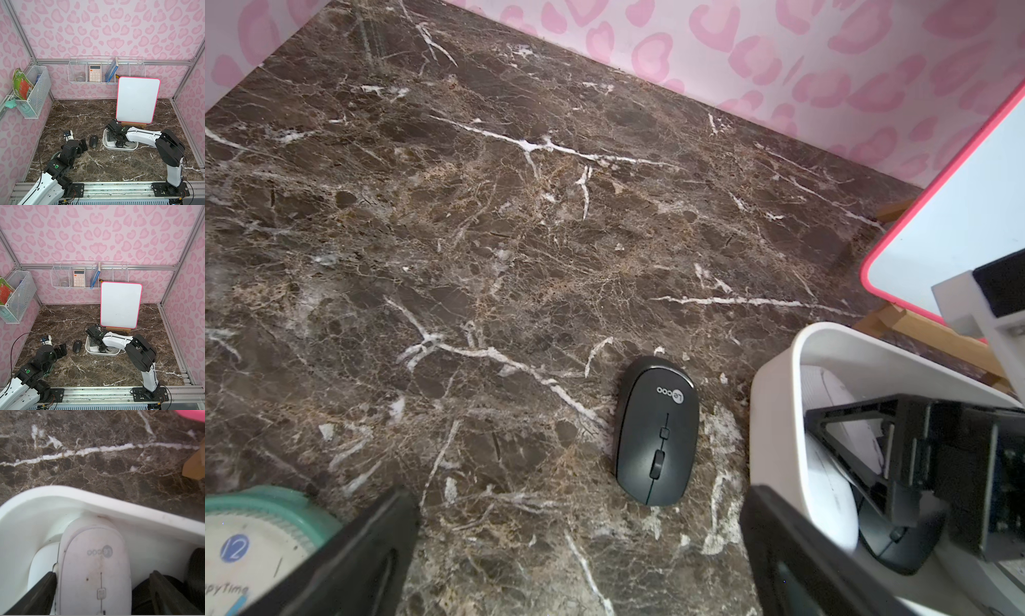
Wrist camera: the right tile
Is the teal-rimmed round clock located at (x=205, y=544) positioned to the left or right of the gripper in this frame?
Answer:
Left.
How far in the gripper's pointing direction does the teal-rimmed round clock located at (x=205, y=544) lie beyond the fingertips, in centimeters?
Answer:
3cm.
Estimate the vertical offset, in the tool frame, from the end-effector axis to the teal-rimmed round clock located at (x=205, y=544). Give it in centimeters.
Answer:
Down by 7cm.
